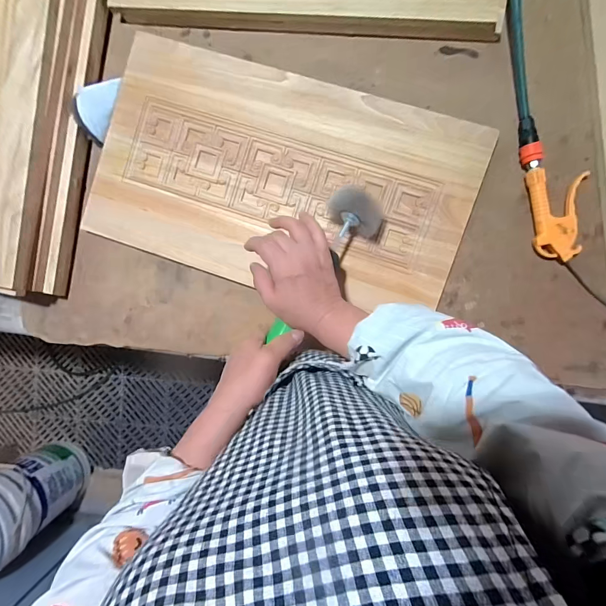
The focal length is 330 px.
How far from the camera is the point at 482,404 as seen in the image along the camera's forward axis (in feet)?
0.757

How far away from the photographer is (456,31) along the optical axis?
46.5 cm

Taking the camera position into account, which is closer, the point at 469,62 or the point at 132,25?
the point at 469,62

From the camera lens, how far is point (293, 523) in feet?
0.545

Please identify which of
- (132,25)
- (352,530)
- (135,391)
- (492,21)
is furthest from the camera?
(135,391)

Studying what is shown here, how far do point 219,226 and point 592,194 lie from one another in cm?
54.4

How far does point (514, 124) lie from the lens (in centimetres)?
46.5

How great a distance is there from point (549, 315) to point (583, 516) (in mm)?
387

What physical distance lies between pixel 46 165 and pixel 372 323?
0.533 m

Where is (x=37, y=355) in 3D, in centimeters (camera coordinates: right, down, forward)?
(-108.4, 21.5, 133.1)

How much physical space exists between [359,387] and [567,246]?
37.8cm

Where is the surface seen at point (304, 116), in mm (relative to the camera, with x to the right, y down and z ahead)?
(2, -278, 486)

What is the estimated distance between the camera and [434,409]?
0.837 ft

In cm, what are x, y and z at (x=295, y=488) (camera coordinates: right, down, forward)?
(-0.4, 10.6, 18.6)

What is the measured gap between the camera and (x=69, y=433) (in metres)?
1.345

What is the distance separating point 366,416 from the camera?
0.789 feet

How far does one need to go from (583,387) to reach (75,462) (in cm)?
159.5

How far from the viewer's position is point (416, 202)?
47.8 cm

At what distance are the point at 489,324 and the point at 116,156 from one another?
0.632 metres

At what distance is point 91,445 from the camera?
1.320m

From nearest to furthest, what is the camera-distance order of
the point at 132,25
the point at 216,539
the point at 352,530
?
the point at 352,530 → the point at 216,539 → the point at 132,25

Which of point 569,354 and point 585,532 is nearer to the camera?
point 585,532

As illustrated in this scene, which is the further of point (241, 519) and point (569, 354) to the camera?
point (569, 354)
